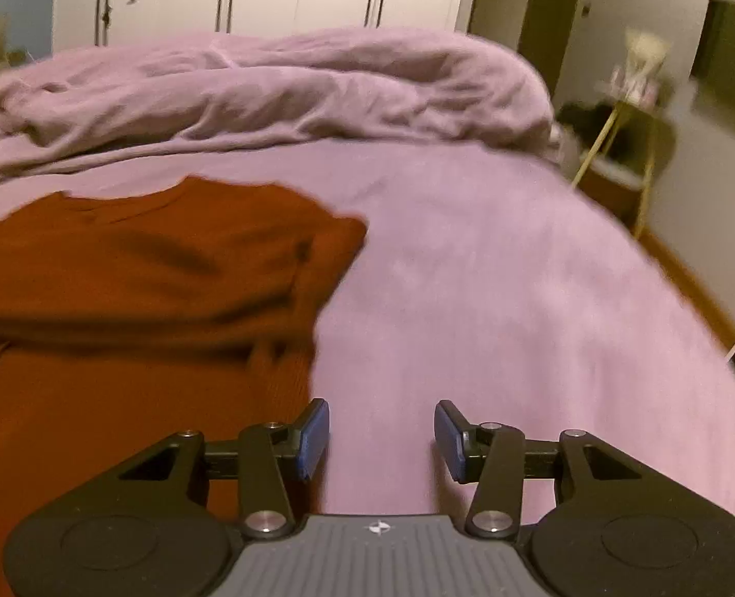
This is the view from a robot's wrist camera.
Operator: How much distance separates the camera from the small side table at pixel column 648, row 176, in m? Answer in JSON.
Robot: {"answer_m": 1.566}
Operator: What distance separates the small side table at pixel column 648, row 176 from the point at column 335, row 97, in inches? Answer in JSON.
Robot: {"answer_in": 74.3}
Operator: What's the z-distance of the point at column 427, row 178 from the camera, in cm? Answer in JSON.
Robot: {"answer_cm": 43.0}
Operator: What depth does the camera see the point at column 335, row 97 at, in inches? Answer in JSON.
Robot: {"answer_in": 20.4}
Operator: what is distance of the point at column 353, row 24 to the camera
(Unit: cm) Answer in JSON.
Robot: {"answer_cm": 168.3}
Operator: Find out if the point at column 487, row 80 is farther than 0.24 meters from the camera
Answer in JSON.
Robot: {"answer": true}
